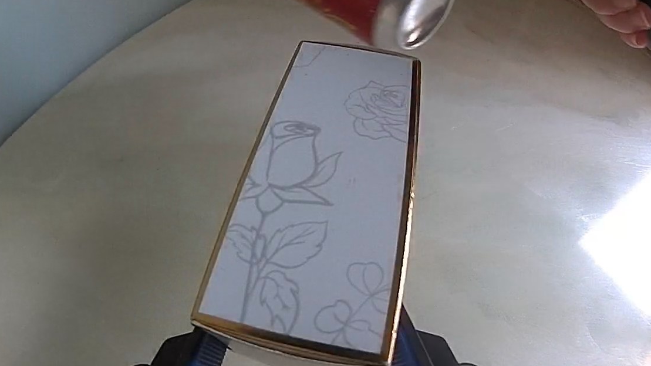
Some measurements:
In reality, the white rose-printed box is 5 cm wide.
When the white rose-printed box and the round pale worktop are compared by distance to the camera, the closer is the white rose-printed box.
